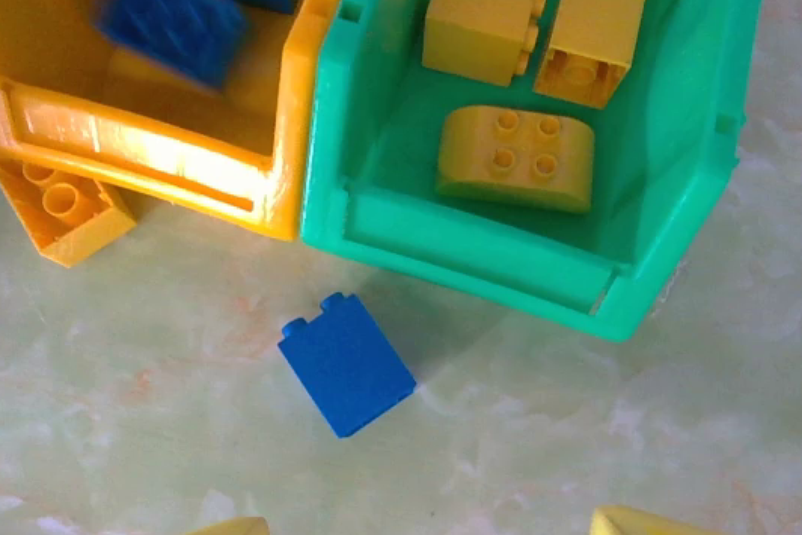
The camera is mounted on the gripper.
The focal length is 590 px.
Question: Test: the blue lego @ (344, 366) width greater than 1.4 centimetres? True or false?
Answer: True

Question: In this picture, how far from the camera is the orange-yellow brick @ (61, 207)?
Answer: About 21.9 centimetres

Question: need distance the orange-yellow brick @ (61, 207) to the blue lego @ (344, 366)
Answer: About 12.6 centimetres

